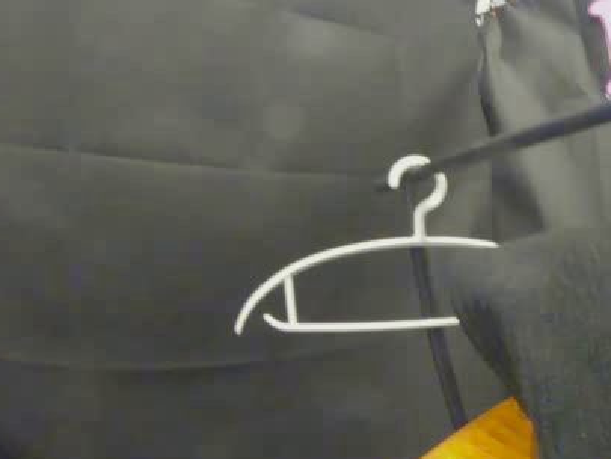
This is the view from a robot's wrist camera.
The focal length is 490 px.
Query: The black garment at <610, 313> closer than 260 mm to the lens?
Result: yes
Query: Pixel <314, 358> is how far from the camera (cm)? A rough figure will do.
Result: about 97 cm
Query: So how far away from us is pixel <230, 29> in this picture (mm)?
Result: about 1029 mm
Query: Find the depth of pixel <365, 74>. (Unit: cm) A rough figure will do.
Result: about 114 cm
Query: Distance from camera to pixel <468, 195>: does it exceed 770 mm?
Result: yes
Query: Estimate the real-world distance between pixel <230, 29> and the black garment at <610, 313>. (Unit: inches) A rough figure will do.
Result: about 43 in
